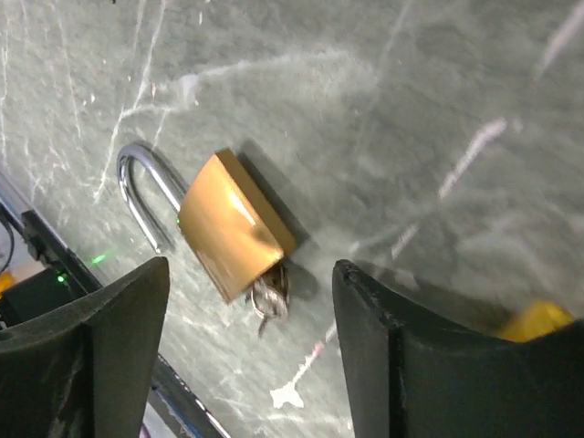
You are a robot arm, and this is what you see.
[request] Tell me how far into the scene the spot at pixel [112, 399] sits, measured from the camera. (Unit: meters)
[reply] 0.095
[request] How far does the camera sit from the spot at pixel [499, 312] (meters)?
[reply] 0.127
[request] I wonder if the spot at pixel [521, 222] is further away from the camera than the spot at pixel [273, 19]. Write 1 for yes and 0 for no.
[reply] 0
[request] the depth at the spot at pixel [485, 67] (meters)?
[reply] 0.101
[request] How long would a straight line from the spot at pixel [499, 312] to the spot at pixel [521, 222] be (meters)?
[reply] 0.032
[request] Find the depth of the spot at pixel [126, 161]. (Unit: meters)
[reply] 0.237
